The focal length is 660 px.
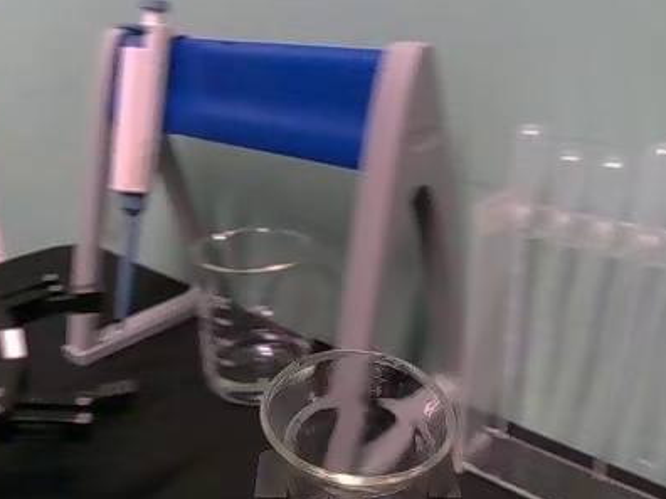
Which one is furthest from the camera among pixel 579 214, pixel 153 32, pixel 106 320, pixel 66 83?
pixel 66 83

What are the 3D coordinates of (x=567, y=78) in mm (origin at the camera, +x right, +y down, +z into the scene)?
(139, -102, 397)

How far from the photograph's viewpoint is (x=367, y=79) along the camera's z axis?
0.374m

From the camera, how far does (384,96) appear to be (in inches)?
14.08

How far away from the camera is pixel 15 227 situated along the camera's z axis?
98.6cm

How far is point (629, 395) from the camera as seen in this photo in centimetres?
42.4

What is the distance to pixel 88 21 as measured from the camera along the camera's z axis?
0.699 m

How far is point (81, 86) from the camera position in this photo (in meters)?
0.745

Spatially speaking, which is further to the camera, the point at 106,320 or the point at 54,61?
the point at 54,61

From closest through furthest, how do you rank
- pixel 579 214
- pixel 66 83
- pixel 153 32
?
pixel 579 214 → pixel 153 32 → pixel 66 83

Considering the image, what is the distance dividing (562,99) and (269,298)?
0.774ft

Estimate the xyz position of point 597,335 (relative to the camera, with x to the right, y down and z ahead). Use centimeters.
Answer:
(17.0, 5.5, 42.5)

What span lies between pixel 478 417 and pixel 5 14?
2.427 feet

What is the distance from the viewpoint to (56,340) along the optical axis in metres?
0.597

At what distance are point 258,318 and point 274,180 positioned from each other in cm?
15.3

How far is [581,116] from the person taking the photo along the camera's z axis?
1.306ft

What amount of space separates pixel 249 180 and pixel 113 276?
178 mm

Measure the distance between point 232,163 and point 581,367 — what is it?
351mm

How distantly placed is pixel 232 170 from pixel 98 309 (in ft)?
0.828

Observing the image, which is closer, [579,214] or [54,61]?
[579,214]

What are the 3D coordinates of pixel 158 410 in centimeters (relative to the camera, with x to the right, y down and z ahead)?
(-13.3, 12.3, 50.0)

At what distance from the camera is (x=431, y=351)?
1.733ft
